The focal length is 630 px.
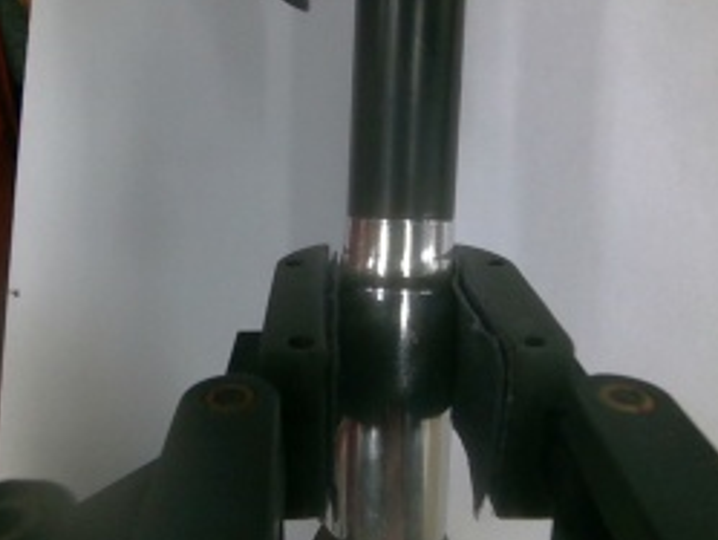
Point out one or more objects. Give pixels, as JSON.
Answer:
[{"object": "chrome band", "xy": [393, 249]}]

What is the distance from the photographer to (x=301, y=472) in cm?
7.0

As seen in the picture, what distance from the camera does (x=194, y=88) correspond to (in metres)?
0.163

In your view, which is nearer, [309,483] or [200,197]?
[309,483]

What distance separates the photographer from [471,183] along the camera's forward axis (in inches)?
6.31

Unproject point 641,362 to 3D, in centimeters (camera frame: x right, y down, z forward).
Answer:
(7.0, 2.3, 15.9)

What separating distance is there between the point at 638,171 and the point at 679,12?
4.1 cm

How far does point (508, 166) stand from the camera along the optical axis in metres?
0.160

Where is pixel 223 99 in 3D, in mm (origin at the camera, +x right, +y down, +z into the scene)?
(-36, -45, 162)

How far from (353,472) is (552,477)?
0.096 ft

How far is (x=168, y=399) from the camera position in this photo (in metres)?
0.163

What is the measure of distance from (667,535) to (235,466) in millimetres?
35

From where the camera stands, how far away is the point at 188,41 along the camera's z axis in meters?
0.163

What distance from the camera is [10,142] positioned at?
0.208m

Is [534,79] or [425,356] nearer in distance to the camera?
[425,356]

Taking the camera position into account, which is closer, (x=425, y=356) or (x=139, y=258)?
(x=425, y=356)

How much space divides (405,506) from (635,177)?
0.110 m

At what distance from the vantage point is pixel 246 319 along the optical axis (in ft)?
0.530
